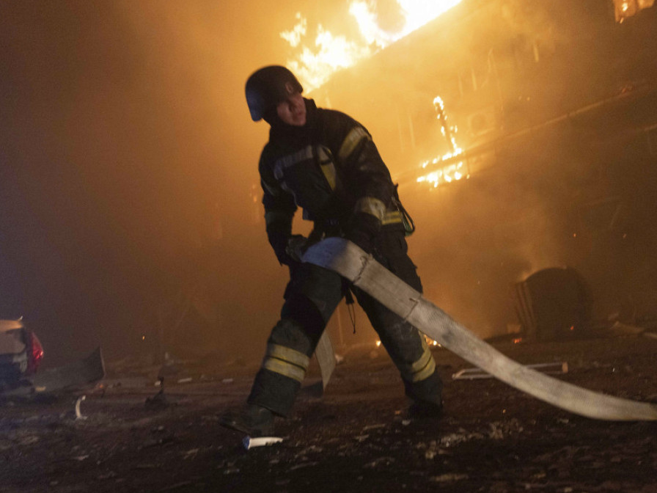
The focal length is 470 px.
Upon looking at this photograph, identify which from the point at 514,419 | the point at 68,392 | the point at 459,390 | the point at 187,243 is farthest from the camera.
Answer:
the point at 187,243

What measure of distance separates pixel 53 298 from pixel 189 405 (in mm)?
15784

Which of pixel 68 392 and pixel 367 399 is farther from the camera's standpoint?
pixel 68 392

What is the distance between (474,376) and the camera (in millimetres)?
3652

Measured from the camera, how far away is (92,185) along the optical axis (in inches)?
694

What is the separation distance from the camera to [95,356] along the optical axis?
21.3 feet

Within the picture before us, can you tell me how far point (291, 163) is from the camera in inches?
97.1

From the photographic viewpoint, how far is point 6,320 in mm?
6223

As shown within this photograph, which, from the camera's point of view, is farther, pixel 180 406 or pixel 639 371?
pixel 180 406

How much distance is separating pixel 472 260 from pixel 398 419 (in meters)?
9.42

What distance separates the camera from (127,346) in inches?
677

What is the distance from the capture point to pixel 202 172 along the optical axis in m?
19.2

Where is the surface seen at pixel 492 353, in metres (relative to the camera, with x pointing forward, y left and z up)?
(1.92, -0.68, -0.44)

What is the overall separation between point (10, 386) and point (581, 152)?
1073 centimetres

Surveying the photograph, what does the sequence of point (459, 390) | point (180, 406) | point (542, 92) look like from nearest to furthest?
1. point (459, 390)
2. point (180, 406)
3. point (542, 92)

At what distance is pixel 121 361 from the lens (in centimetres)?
1372

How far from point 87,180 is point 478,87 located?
14.0m

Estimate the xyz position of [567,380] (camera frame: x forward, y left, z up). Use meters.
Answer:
(3.19, -1.64, -0.92)

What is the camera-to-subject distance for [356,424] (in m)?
2.52

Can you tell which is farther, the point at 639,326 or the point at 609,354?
the point at 639,326

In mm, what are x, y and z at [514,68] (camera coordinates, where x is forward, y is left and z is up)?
(11470, -4555, 4355)

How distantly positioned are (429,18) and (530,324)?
381 inches

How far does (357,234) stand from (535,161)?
9.57 meters
